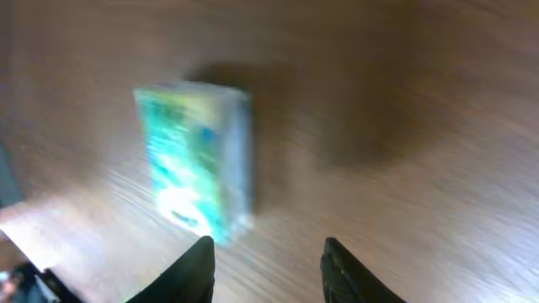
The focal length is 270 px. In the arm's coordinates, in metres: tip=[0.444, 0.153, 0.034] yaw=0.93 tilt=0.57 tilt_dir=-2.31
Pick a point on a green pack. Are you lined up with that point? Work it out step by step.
Green pack: at (195, 160)
Spot straight below the gripper: (314, 198)
Gap right in the picture ≈ -0.049 m
Gap up in the picture ≈ 0.017 m
Picture right, in the arm's axes = (cos(yaw), sin(yaw)) = (cos(0.93), sin(0.93)) = (0.598, 0.802)
Picture up, in the arm's axes = (-sin(yaw), cos(yaw)) = (-0.802, 0.598)
Move = gap right × picture right + gap up × picture up = -0.049 × (0.598, 0.802) + 0.017 × (-0.802, 0.598) = (-0.043, -0.029) m
Goal = tip + move = (0.444, 0.153) + (-0.043, -0.029) = (0.401, 0.124) m
Distance to move = √((-0.043)² + (-0.029)²) = 0.052 m
Lined up (within 0.02 m)? 0.052 ≥ 0.02, so no
